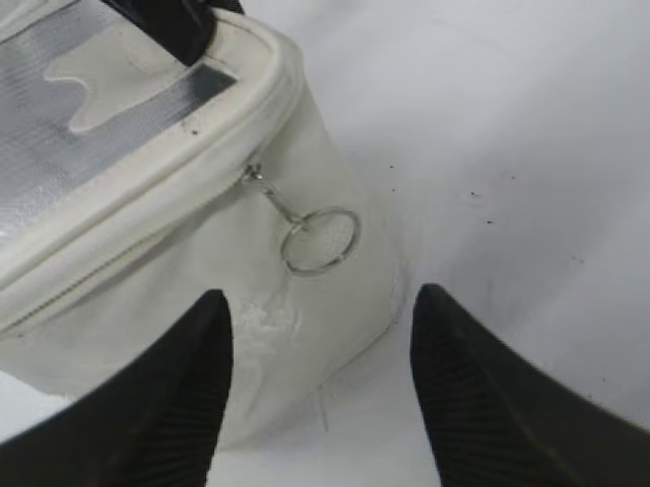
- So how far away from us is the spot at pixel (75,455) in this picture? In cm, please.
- 6 centimetres.
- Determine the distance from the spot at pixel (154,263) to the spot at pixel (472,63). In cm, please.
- 24 centimetres.
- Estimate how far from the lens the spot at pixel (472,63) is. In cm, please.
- 31 centimetres.
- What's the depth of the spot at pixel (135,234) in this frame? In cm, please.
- 13 centimetres.
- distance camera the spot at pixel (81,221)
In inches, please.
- 5 inches.
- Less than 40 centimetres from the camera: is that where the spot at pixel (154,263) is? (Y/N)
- Y.
